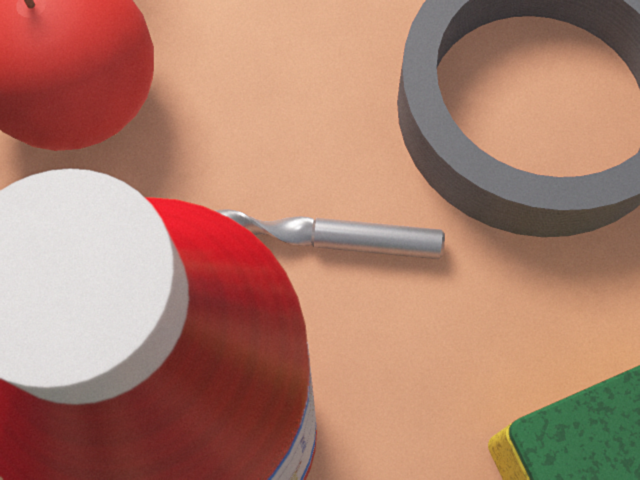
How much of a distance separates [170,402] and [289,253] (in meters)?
0.154

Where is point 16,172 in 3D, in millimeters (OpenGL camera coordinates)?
(-105, 23, -292)

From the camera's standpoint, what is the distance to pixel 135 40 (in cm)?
26.3

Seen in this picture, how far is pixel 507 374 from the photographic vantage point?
10.46 inches

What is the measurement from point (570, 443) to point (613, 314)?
0.216 feet

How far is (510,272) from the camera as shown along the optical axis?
277 mm

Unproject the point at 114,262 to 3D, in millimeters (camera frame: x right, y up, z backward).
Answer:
(-27, -3, -111)

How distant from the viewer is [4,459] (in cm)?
14.4

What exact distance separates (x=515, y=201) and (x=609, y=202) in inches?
1.13

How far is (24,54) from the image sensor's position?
0.809ft

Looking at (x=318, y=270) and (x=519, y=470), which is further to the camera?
(x=318, y=270)

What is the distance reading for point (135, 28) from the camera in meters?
0.264

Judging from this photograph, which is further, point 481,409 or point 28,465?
point 481,409

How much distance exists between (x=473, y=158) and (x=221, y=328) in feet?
0.495

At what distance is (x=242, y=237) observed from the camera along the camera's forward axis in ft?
0.521

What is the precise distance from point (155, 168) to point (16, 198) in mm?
179

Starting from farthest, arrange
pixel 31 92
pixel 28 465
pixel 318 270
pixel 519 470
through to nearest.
pixel 318 270, pixel 31 92, pixel 519 470, pixel 28 465

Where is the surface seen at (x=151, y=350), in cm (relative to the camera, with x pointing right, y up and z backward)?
(-2.2, -1.5, -11.2)

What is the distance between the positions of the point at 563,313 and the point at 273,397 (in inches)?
6.03

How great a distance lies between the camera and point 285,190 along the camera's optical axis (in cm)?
28.9

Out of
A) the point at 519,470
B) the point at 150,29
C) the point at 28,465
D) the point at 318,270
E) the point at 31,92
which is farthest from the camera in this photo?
the point at 150,29

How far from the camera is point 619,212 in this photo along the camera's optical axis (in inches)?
10.75
